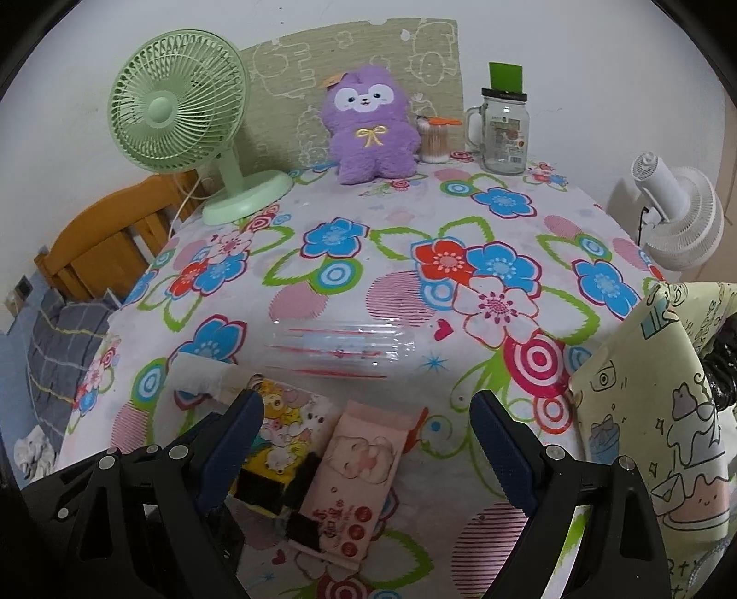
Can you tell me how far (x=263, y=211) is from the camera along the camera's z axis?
15.49 inches

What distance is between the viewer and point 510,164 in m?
0.36

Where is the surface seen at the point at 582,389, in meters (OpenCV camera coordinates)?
(0.121, 0.041, 0.121)

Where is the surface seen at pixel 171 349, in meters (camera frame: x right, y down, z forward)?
(-0.189, 0.032, 0.227)

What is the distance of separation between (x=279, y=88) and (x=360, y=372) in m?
0.52

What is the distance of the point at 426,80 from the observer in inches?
14.81

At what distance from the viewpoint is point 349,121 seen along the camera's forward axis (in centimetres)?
34.9

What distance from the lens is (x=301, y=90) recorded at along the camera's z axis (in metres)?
0.39

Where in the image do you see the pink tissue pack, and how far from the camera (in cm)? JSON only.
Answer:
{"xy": [364, 465], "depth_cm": 13.5}

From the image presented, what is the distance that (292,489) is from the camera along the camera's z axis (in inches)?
4.78

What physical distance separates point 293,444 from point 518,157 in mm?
466

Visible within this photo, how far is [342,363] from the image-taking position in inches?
7.58

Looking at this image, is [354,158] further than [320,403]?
Yes

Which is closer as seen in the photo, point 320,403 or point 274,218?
point 320,403

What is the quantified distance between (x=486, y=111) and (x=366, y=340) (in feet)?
1.28

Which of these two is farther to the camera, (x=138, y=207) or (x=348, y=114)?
(x=138, y=207)

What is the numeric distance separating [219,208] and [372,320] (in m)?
0.35

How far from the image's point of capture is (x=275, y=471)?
0.410 ft
